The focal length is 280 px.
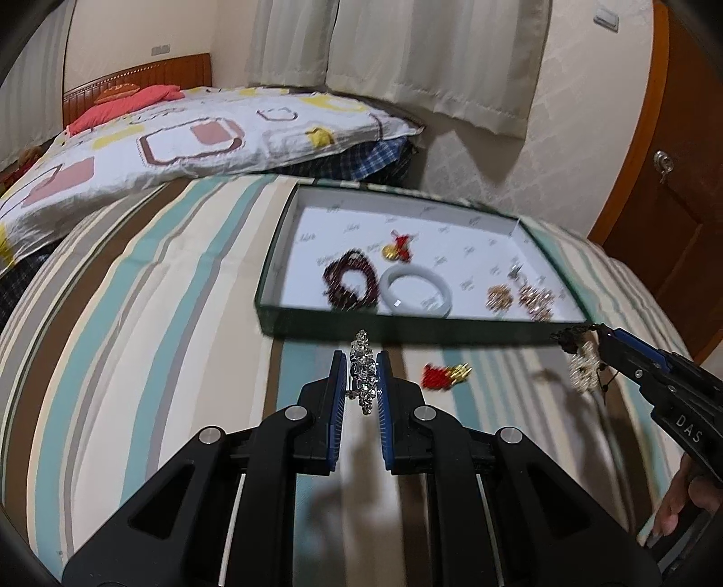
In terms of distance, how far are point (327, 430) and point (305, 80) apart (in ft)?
4.592

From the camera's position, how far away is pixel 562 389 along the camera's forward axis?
0.656 ft

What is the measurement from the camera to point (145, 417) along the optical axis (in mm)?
131

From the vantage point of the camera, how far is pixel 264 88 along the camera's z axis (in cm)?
113.9

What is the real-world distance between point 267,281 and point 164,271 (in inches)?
4.89

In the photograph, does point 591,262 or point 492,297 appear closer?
point 492,297

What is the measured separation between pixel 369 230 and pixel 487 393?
0.224 metres

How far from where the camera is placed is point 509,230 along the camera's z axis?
15.09 inches

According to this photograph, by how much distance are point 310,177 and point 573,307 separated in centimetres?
71.4

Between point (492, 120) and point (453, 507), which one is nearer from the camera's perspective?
point (453, 507)

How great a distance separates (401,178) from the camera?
3.464 ft

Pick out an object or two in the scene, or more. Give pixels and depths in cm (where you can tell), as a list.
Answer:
- silver crystal brooch (363, 374): 12.1 cm
- striped cover (159, 316): 19.1 cm
- dark red bead bracelet (350, 280)
- wooden door (669, 180)
- patterned quilt (181, 135): 48.1 cm
- pale jade bangle (415, 288)

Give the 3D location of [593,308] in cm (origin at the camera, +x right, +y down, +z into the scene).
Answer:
(33.4, 2.5, 29.8)

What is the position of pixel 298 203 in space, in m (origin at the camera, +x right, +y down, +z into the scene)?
(-0.082, -0.113, 0.342)

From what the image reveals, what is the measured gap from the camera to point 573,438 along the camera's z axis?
0.530 ft

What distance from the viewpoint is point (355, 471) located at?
141 mm

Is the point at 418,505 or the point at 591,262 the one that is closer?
the point at 418,505

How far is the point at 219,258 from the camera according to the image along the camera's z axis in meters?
0.253
